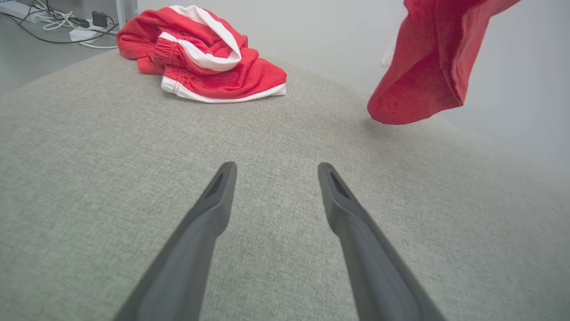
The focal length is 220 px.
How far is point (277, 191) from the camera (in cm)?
17.9
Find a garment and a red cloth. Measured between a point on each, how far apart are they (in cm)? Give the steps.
Garment: pixel (185, 45), depth ≈ 21.7 cm
Red cloth: pixel (424, 83), depth ≈ 21.7 cm
Gap across the image ≈ 24.4 cm
Depth gap = 21.7 - 21.7 = 0.0 cm
Distance = √(gap across the image² + depth gap²) = √(24.4² + 0.0²) = 24.4 cm
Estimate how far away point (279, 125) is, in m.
0.239
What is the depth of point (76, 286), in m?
0.112
